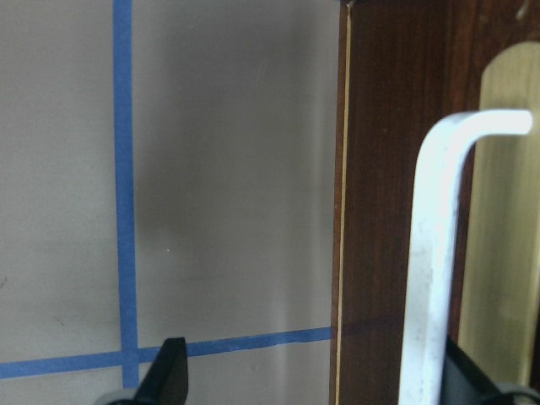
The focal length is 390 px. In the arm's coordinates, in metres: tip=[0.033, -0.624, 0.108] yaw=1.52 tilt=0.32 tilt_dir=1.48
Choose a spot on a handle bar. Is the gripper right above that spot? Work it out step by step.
Handle bar: at (430, 269)
Where the gripper would land: (240, 270)
Error right in the image ≈ 0.029 m
Error up in the image ≈ 0.039 m
Image right, in the arm's axes = (cos(yaw), sin(yaw)) = (cos(1.52), sin(1.52)) = (0.051, 0.999)
Image up, in the arm's axes = (-sin(yaw), cos(yaw)) = (-0.999, 0.051)
Move = error right × image right + error up × image up = 0.029 × (0.051, 0.999) + 0.039 × (-0.999, 0.051) = (-0.037, 0.031) m
Target = tip + move = (0.033, -0.624) + (-0.037, 0.031) = (-0.004, -0.593) m
Length of the move = √((-0.037)² + 0.031²) = 0.048 m
Lined up (within 0.02 m)? 0.048 ≥ 0.02, so no
